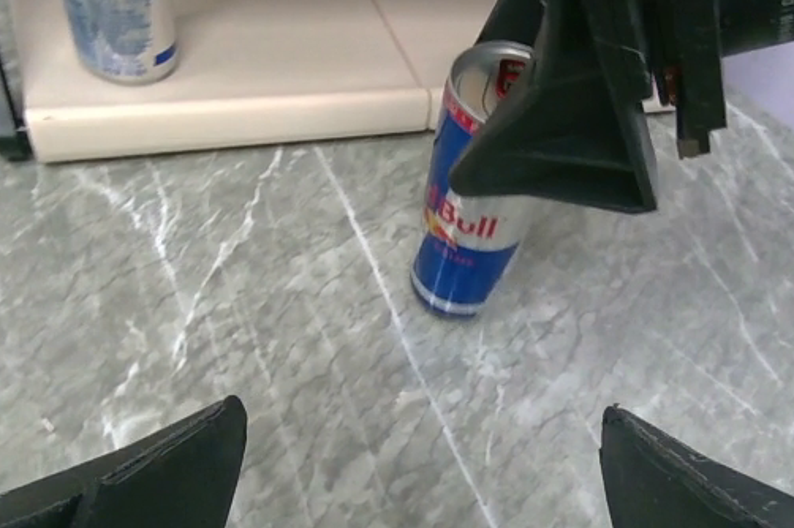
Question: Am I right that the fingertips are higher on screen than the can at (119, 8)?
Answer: no

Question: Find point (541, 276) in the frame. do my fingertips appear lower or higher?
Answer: lower

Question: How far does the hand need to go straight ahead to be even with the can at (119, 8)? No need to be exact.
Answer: 25 cm

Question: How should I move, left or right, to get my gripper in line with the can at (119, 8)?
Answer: left

